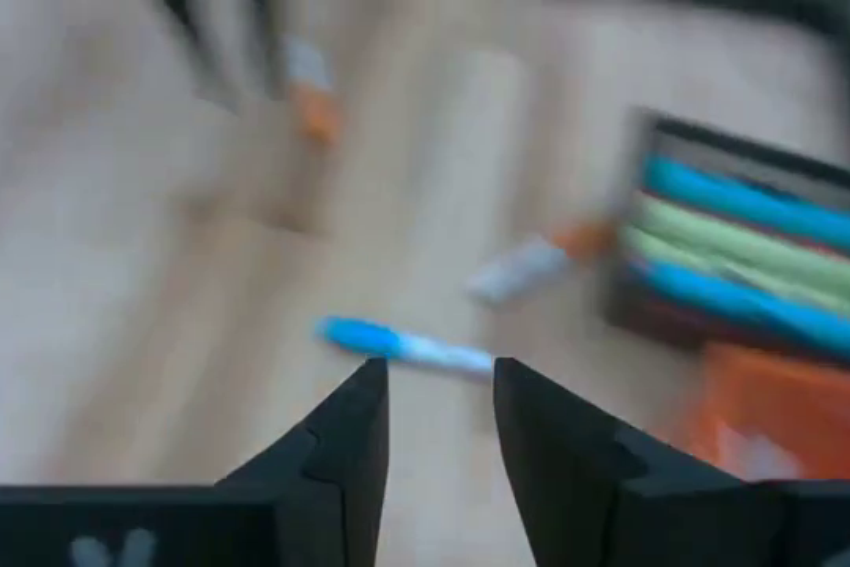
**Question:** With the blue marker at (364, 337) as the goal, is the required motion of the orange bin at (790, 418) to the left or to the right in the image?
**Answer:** left

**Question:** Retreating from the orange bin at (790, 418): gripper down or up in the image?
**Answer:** up

